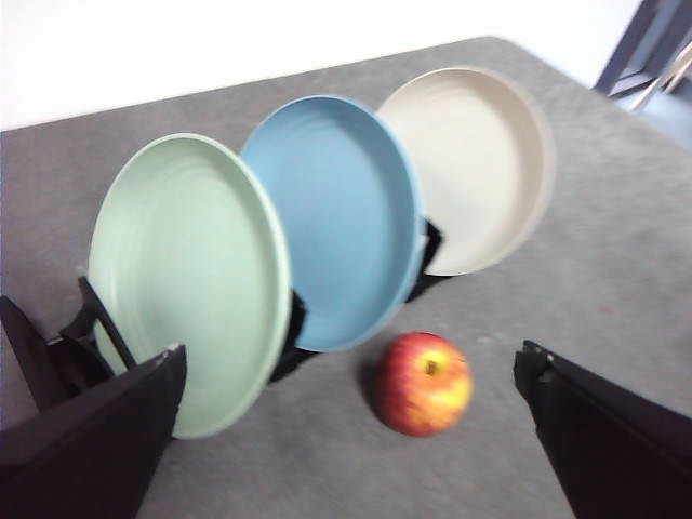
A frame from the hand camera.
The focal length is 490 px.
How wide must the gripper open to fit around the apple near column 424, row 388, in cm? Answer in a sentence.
The width of the apple near column 424, row 388 is 7.1 cm.
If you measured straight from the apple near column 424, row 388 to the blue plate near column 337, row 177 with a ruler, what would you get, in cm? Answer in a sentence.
The straight-line distance between the apple near column 424, row 388 and the blue plate near column 337, row 177 is 18.1 cm.
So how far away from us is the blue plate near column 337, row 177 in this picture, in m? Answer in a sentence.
The blue plate near column 337, row 177 sits 0.406 m from the camera.
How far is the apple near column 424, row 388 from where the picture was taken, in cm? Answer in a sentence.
The camera is separated from the apple near column 424, row 388 by 35.8 cm.
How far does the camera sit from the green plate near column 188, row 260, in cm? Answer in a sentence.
The camera sees the green plate near column 188, row 260 at a depth of 36.8 cm.
